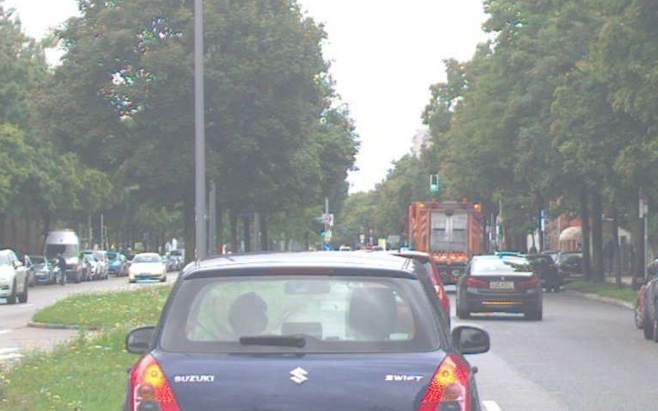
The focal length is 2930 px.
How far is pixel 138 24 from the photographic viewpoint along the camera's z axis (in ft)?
235

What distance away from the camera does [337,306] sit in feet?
41.7

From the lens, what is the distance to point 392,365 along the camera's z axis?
41.3 ft

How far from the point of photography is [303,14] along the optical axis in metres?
71.0

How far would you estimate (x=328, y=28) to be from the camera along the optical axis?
230 ft

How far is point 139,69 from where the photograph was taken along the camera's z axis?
7062 centimetres

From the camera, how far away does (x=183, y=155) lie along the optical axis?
70341 millimetres

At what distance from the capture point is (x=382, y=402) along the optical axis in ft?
41.2

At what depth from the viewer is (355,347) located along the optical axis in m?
14.8
